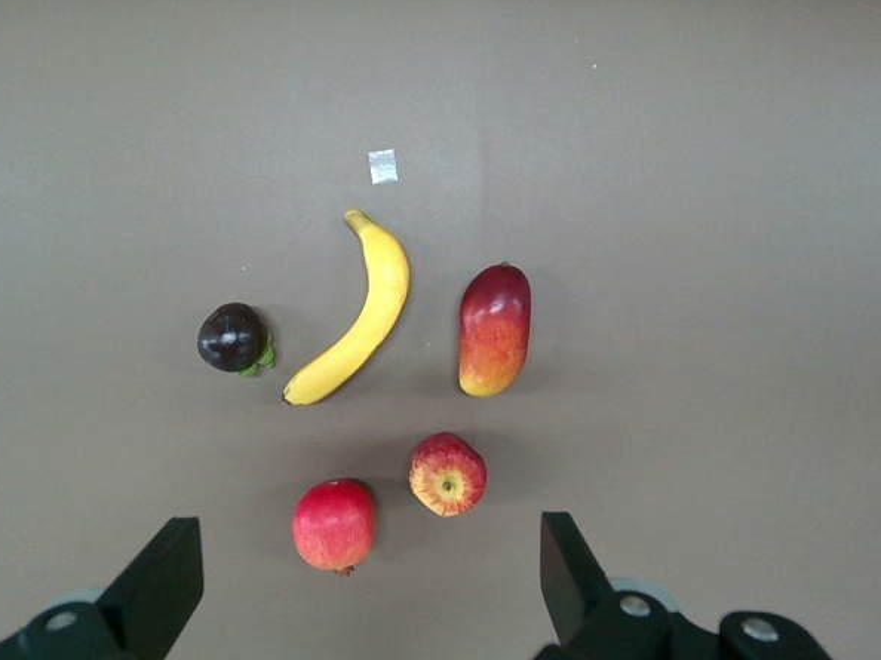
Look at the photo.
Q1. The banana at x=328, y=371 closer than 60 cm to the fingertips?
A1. yes

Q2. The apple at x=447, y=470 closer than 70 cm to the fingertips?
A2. yes

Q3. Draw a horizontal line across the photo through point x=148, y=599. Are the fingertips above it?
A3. yes

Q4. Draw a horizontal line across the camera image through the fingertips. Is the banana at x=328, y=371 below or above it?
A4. above

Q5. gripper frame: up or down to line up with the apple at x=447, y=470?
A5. down

